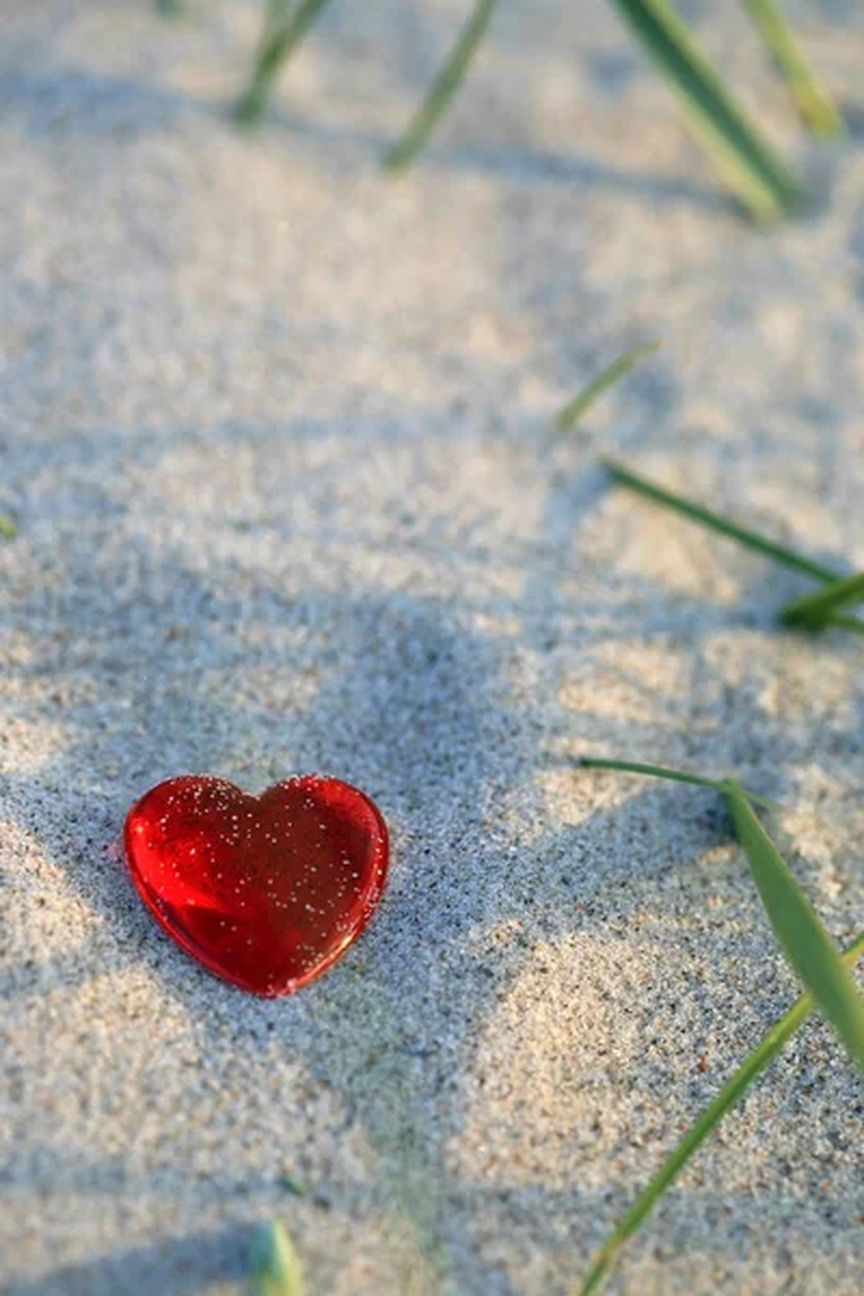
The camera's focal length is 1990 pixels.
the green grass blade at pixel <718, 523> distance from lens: 19.8 centimetres.
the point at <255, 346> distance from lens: 21.5 centimetres.
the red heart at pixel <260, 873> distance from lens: 16.6 centimetres.
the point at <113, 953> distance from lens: 16.2 centimetres.
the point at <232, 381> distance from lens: 21.0 centimetres.
